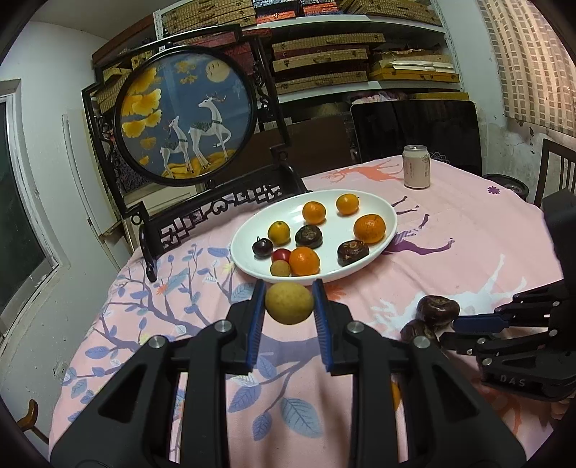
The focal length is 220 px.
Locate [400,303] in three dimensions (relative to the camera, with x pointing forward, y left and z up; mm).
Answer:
(203, -119, -80)

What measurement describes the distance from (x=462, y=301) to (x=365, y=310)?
0.112 metres

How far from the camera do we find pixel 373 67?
1.018 meters

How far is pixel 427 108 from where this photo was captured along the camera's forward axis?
3.339 feet

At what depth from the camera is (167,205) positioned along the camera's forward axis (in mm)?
1150

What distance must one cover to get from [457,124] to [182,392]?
6.398ft

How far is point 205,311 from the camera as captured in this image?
0.855 feet

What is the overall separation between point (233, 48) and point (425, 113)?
1.151m

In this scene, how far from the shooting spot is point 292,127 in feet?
3.588

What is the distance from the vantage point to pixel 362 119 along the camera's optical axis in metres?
1.004

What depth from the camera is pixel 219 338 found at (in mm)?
70

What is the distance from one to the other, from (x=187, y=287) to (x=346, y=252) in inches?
9.61

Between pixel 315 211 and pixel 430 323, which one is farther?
pixel 315 211

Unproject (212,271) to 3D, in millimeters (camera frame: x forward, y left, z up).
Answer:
(333, 119, -69)

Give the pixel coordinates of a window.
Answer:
(22, 202)

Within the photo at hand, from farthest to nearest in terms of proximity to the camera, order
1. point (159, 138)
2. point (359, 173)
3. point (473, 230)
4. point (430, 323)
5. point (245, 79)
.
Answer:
point (359, 173)
point (245, 79)
point (159, 138)
point (473, 230)
point (430, 323)

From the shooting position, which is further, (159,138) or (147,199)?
(147,199)

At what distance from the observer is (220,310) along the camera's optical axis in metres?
0.255
